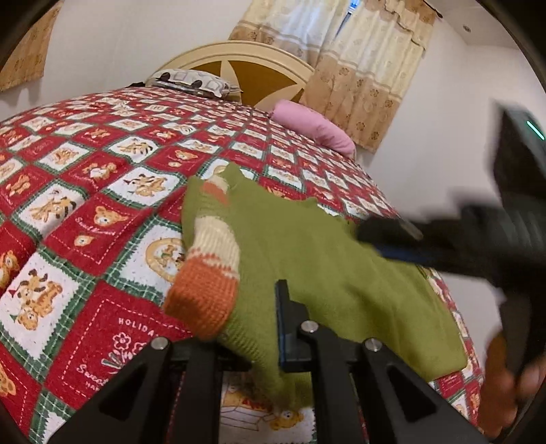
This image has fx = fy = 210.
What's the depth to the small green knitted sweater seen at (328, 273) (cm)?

About 21.5 centimetres

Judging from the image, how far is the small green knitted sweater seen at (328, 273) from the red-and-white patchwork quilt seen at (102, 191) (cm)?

About 27.0 centimetres

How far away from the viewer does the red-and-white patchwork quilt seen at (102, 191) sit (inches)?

About 7.2 inches

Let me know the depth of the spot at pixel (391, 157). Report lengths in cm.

About 161.5 centimetres

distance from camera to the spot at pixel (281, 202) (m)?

About 0.300 metres

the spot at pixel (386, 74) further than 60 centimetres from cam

Yes

